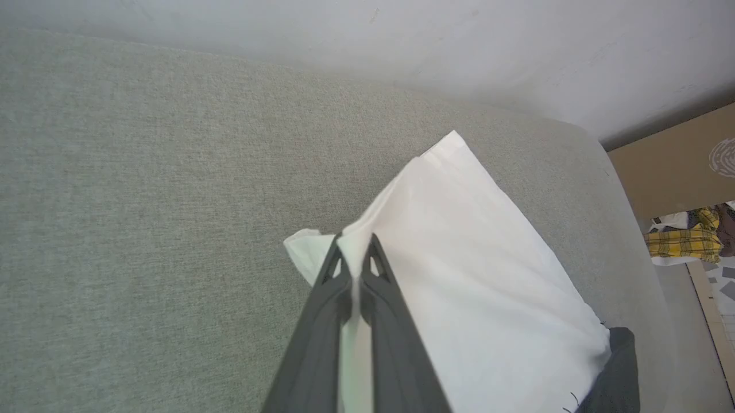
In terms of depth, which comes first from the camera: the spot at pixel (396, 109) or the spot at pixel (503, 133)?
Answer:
the spot at pixel (396, 109)
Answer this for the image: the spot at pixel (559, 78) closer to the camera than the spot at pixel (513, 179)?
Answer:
no
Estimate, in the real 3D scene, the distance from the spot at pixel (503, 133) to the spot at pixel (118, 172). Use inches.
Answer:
15.8 inches
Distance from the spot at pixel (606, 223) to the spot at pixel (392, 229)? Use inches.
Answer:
15.8 inches
